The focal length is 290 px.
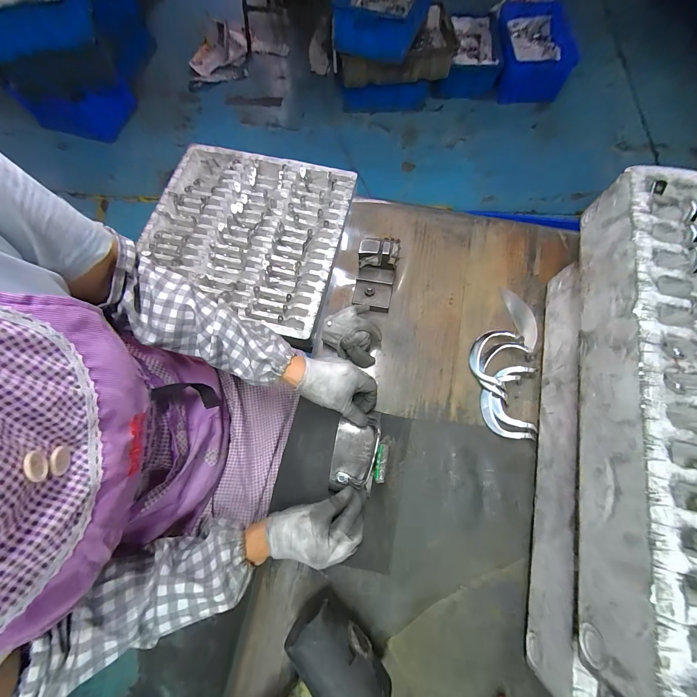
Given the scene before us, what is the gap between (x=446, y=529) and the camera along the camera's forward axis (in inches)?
16.18

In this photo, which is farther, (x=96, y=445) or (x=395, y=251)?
(x=395, y=251)

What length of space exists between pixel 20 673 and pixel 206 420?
257mm

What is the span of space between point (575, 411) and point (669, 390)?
101mm

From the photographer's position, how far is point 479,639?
0.365m

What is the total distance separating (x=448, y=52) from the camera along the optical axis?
1480mm

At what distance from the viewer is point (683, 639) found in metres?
0.216

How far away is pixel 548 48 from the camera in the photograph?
70.53 inches

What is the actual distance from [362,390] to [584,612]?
0.313m

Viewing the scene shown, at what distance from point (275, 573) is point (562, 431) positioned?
1.401ft

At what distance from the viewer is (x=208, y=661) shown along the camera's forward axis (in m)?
0.966

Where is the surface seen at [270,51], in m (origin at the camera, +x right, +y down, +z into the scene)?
(-0.482, -1.845, 1.818)

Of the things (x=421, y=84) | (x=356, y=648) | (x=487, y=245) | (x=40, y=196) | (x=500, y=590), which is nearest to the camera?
(x=40, y=196)

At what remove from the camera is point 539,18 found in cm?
180.1

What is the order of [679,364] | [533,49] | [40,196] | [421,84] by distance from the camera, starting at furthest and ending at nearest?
[533,49]
[421,84]
[679,364]
[40,196]

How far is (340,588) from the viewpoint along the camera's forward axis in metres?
0.389

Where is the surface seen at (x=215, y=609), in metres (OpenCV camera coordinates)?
(-0.142, 0.279, 0.313)

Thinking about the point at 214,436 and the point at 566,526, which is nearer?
the point at 566,526

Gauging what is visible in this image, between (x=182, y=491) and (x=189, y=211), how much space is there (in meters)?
0.817

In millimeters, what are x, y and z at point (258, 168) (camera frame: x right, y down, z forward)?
(-278, -555, 902)

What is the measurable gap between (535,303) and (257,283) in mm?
633

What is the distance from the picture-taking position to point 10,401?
0.180 m

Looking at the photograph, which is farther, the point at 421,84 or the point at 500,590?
the point at 421,84
